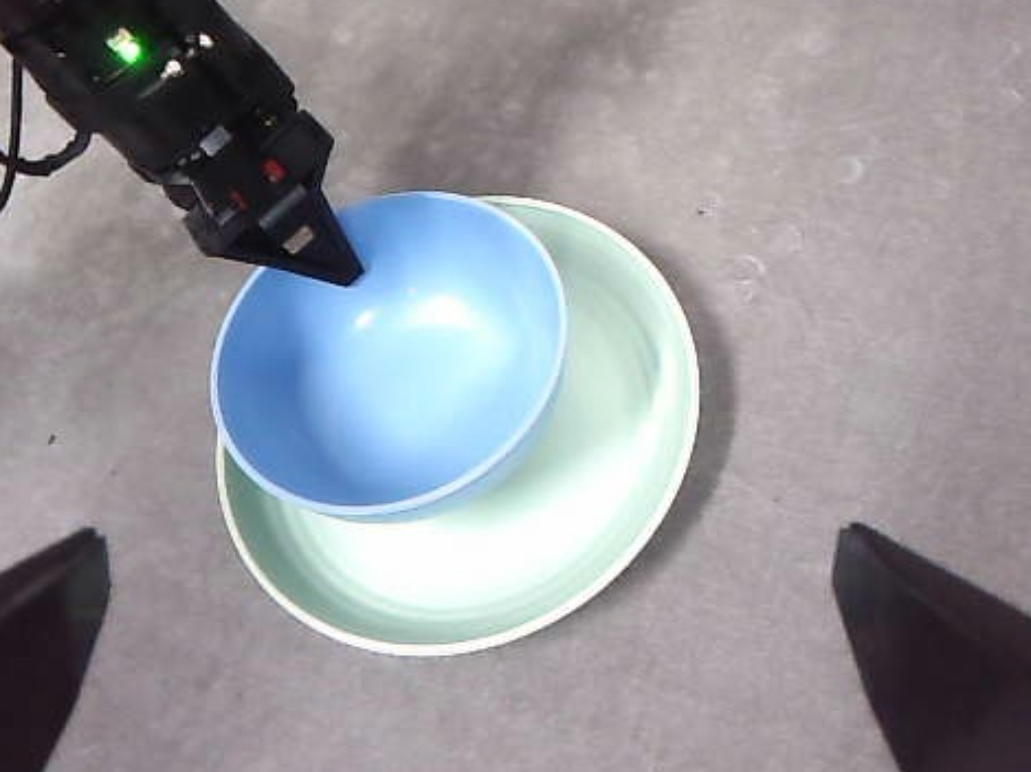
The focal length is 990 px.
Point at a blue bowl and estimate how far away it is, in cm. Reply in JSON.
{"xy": [377, 399], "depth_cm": 41.8}
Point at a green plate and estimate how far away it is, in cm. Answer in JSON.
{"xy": [469, 577], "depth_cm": 38.1}
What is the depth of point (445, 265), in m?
0.416
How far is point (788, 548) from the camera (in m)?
0.355
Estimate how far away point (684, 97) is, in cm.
47.4
